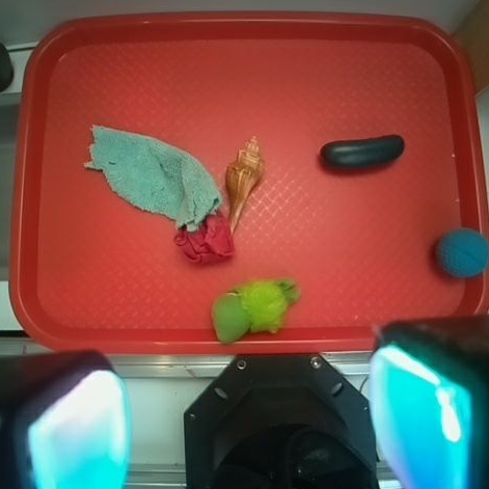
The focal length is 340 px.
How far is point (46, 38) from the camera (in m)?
0.292
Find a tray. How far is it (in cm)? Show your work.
Location: (247, 39)
Edges: (15, 182), (484, 182)
Span in the image = 484 − 15 = 469 px
Actual span ≈ 40.2 cm
Distance = focal length × actual span ÷ span in the image = 340 × 40.2 ÷ 469 = 29.1 cm
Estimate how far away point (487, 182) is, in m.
0.303
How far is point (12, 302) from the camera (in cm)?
27.3
